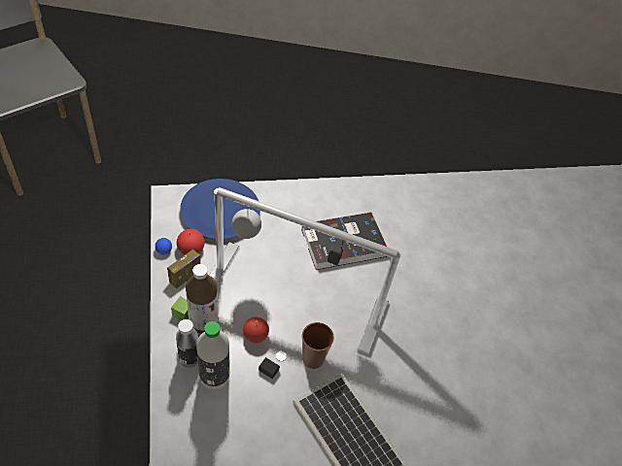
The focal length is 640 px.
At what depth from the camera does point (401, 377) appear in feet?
4.790

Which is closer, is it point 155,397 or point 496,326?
point 155,397

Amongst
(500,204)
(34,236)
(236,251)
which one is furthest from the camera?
(34,236)

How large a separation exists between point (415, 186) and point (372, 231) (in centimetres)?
24.9

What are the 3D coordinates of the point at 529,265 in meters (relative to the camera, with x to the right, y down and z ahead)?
(0.583, 0.087, 1.702)

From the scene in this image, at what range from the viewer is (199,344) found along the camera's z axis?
1.290 meters

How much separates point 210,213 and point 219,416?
0.571 meters

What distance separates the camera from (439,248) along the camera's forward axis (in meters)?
1.711

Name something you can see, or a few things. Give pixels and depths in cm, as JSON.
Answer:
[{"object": "ball", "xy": [246, 223], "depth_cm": 138.9}, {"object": "block", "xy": [180, 309], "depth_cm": 147.5}, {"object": "plate", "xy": [203, 206], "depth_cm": 172.0}]

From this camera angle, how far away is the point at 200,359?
51.64 inches

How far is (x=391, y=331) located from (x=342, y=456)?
0.339 meters

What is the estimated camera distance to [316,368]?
1452mm

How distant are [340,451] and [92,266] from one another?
1.702m

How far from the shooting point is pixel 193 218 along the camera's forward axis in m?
1.683

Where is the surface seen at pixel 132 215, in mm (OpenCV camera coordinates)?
(-804, -81, 2870)

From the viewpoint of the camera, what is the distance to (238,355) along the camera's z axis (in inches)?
57.30

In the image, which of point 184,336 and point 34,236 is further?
point 34,236

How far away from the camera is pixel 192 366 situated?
142.6 cm
